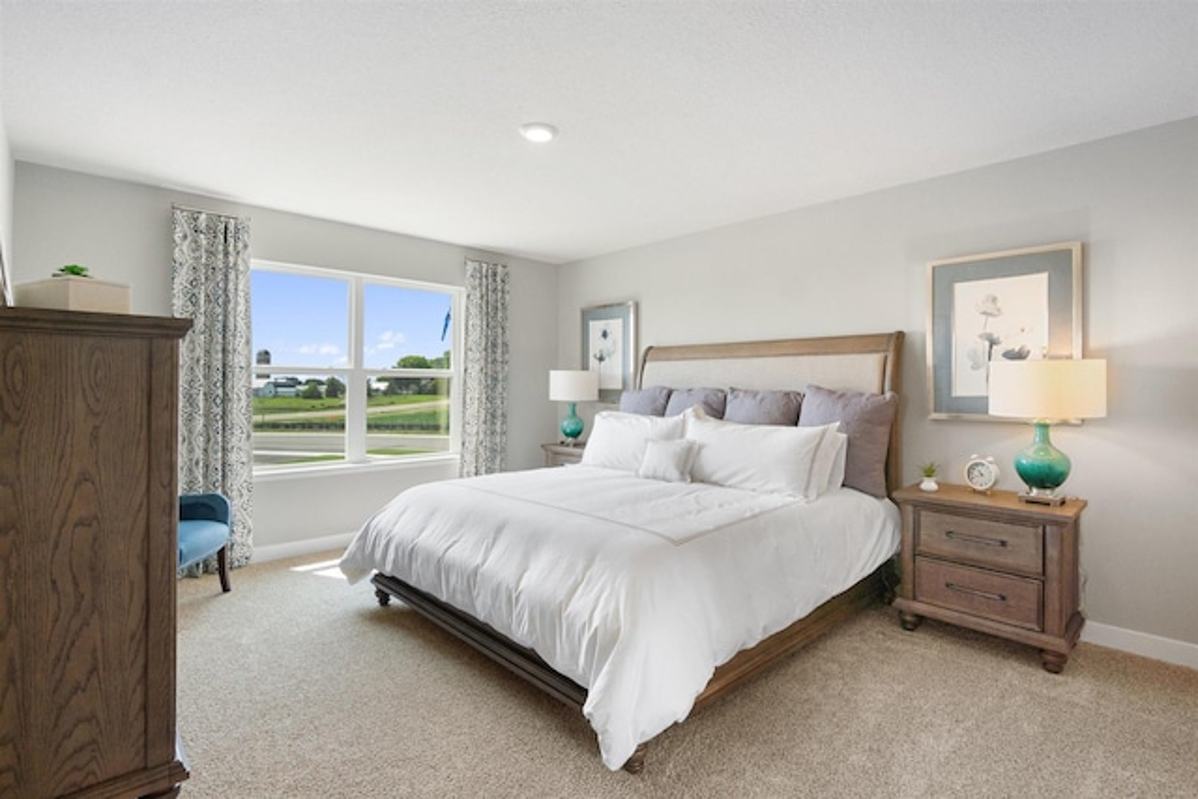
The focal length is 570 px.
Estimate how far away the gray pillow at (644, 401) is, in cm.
443.8
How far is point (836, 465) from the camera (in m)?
3.13
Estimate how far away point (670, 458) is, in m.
3.37
